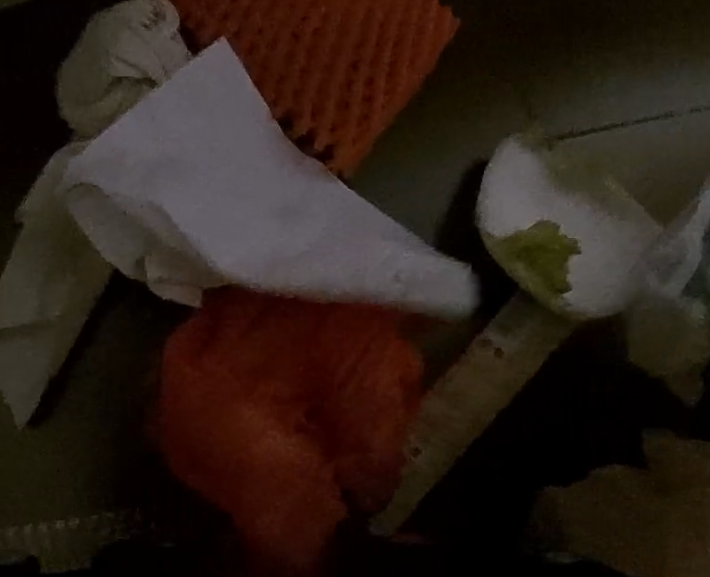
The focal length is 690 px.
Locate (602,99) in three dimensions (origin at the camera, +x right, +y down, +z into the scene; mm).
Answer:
(114, -87, 296)

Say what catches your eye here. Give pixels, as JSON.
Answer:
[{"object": "orange plastic bag", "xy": [281, 411]}]

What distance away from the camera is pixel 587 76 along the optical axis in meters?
0.296

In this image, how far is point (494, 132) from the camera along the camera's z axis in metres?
0.276

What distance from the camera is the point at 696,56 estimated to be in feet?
1.047

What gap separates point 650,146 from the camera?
298 millimetres

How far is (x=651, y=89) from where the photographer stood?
12.03 inches

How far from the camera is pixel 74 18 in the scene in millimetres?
240

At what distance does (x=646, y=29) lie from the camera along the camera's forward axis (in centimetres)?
31.2

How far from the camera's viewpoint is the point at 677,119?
0.307m
